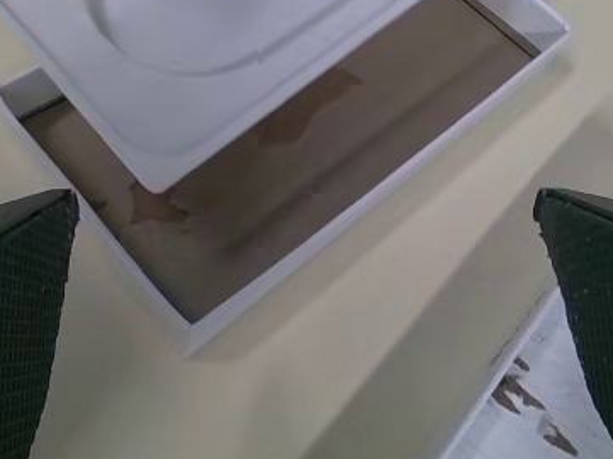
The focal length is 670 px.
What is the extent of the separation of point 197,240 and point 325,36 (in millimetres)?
65

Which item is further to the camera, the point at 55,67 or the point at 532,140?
the point at 532,140

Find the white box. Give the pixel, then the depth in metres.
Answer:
[311,157], 0.203 metres

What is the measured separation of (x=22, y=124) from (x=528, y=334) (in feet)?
0.50

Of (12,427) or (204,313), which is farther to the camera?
(204,313)

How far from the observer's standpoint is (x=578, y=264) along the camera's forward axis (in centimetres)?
9.5

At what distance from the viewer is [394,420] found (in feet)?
0.57

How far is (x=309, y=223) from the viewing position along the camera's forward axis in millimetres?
195

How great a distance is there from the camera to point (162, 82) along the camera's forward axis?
16.1 centimetres

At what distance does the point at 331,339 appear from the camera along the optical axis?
7.07 inches

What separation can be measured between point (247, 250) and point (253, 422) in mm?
46

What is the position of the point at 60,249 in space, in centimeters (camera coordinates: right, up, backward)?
(-3.5, -0.3, -9.3)

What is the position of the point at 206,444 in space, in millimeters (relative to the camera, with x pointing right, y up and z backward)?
(-24, -50, -161)

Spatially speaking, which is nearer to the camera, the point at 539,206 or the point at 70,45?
the point at 539,206

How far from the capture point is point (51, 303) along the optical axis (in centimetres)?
8.8

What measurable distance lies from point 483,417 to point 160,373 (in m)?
0.08

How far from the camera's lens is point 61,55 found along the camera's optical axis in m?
0.16

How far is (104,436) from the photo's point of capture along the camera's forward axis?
156mm
